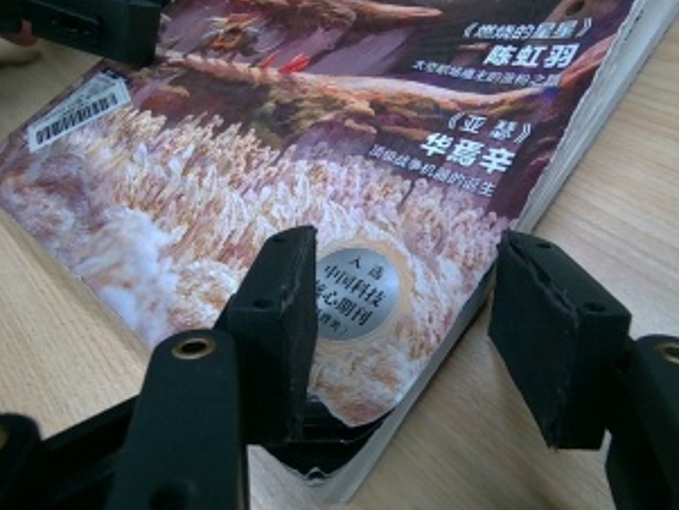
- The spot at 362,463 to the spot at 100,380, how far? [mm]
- Straight line: 79 millimetres.
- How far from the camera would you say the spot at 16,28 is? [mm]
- It's about 168 millimetres away.
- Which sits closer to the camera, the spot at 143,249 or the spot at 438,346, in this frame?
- The spot at 438,346 sits closer.
